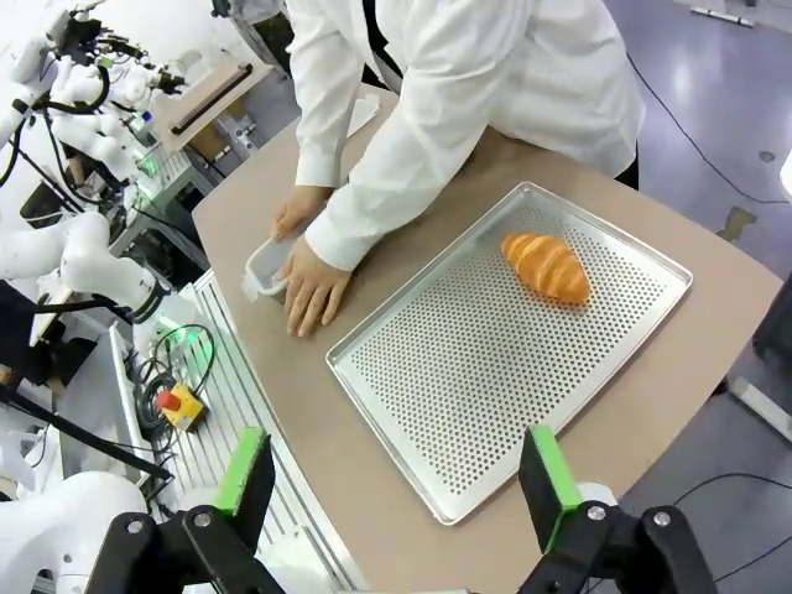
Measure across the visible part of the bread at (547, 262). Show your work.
Actual span ≈ 7.0 cm
Edge pixels: (537, 291), (556, 238)
Span in the image = √((556 − 537)² + (291 − 238)²) = 56 px
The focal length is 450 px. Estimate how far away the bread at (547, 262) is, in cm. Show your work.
Distance = focal length × actual span ÷ span in the image = 450 × 7.0 ÷ 56 = 56.2 cm
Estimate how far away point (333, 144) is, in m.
0.76
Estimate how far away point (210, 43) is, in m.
3.02
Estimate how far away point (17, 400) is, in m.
0.51
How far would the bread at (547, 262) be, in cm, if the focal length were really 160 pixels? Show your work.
Distance = focal length × actual span ÷ span in the image = 160 × 7.0 ÷ 56 = 20.0 cm
